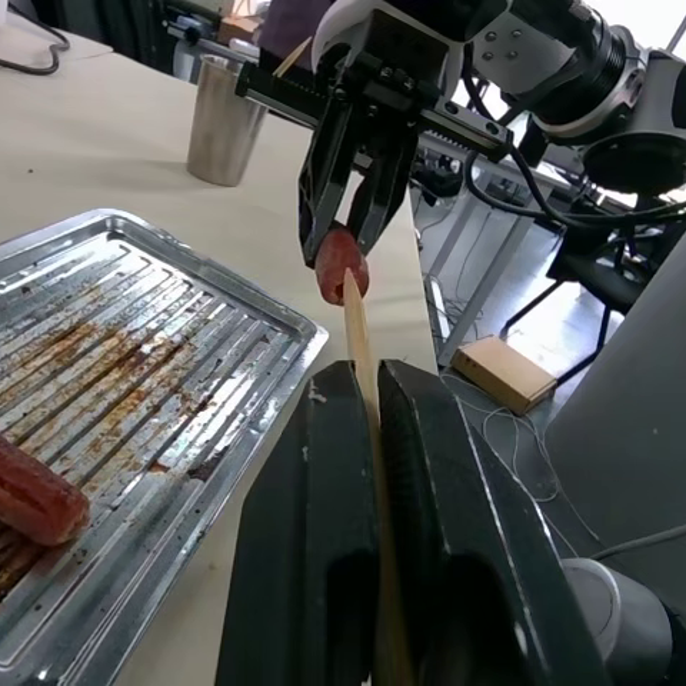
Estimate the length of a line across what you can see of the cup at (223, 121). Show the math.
Physical size ≈ 5.2 cm
Opposite edges: (194, 117), (260, 126)
Size in pixels = √((260 − 194)² + (126 − 117)²) = 67 px
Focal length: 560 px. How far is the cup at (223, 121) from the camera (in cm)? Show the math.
Distance = focal length × physical size / size in pixels = 560 × 5.2 / 67 = 43.5 cm
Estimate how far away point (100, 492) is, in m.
0.182
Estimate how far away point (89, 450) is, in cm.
19.4
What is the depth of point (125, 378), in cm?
22.8
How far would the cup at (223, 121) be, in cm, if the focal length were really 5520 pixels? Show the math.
Distance = focal length × physical size / size in pixels = 5520 × 5.2 / 67 = 428.4 cm
